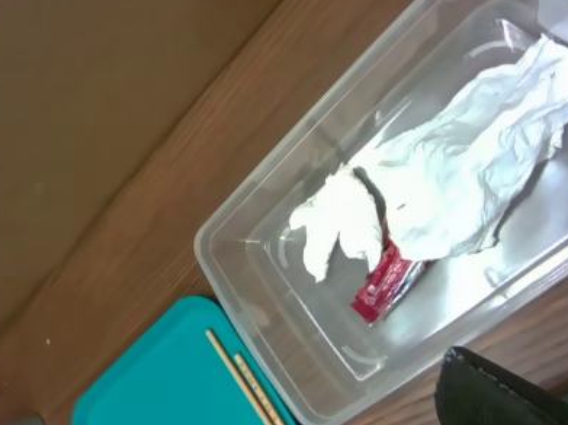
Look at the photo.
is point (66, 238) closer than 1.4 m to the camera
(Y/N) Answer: Y
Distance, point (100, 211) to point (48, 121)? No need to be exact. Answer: 0.20 m
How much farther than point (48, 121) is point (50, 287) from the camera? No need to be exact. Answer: 0.22 m
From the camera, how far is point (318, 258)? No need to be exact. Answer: 0.45 m
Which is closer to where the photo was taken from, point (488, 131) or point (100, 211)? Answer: point (488, 131)
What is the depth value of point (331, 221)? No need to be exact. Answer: 0.44 m
